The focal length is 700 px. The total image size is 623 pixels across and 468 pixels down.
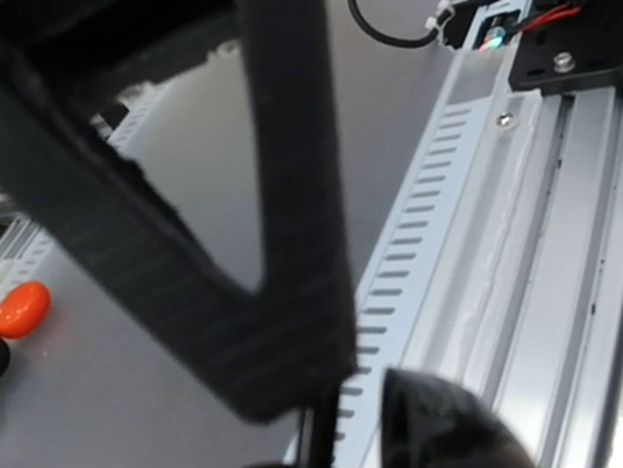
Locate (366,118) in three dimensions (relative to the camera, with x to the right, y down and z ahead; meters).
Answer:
(0.035, -0.075, 0.448)

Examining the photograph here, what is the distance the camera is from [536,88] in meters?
0.370

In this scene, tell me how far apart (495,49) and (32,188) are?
15.55 inches

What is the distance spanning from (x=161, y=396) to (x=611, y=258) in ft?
0.770

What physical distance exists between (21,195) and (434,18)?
1.440ft

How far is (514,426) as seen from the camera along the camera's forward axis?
24.7 cm

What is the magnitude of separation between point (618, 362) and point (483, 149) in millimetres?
153

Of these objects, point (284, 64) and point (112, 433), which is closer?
point (284, 64)

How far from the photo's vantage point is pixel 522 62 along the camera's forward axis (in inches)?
15.13

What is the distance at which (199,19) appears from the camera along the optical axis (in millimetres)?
108

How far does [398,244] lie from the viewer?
348 mm

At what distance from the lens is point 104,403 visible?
38.3cm

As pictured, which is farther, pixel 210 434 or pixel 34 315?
pixel 34 315

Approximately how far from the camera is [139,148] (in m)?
0.618

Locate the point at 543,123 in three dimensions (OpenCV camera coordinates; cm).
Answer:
(12.1, -5.8, 35.5)

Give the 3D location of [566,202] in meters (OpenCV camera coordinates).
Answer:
(0.117, -0.015, 0.310)

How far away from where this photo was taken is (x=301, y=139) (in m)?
0.080

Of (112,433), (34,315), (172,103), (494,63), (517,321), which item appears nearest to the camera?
(517,321)

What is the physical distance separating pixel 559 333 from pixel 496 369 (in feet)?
0.093

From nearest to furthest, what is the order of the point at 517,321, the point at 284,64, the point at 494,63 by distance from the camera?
the point at 284,64 → the point at 517,321 → the point at 494,63

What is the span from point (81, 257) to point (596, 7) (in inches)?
15.19

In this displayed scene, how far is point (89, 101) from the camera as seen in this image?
11.3 centimetres

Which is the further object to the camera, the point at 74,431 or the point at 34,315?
the point at 34,315
